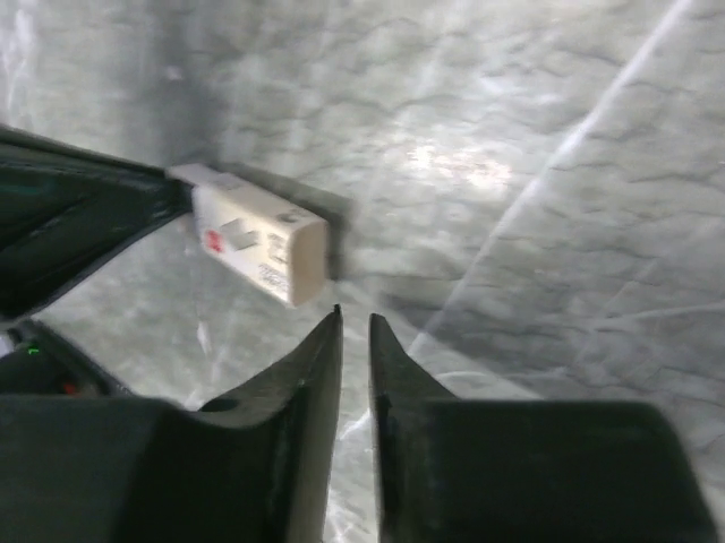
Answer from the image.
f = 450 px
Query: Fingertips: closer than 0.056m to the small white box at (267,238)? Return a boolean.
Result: True
